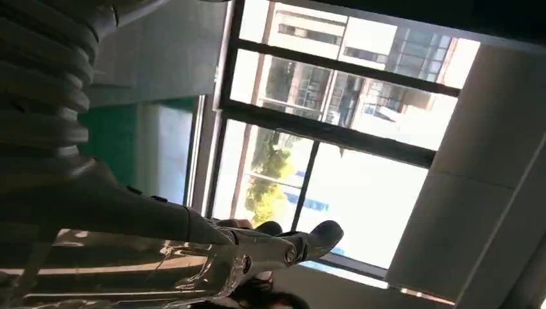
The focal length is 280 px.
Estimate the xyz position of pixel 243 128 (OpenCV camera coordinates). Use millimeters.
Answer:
(-310, -287, 2833)

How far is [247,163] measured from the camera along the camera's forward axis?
293.5 cm

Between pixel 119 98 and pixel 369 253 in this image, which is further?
pixel 369 253

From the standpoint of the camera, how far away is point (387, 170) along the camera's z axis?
2670 millimetres

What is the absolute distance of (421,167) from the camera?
2.547 m

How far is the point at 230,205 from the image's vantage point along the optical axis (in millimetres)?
3099

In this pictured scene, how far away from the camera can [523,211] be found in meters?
2.367

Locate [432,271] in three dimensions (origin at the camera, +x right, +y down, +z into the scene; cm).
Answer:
(154.2, 111.5, 268.2)

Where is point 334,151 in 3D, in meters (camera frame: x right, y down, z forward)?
(0.594, -0.050, 2.726)

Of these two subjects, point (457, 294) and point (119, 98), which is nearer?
point (119, 98)

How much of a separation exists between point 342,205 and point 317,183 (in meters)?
0.354

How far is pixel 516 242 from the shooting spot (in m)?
2.450

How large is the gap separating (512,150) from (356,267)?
1754 mm

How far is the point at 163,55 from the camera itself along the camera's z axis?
49.2cm

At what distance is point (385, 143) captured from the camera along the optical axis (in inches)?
102.78

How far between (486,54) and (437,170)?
0.981 m

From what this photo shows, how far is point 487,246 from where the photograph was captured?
98.55 inches

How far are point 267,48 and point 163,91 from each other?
7.255ft

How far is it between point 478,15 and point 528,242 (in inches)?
121.89

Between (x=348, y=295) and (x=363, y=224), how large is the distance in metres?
0.774
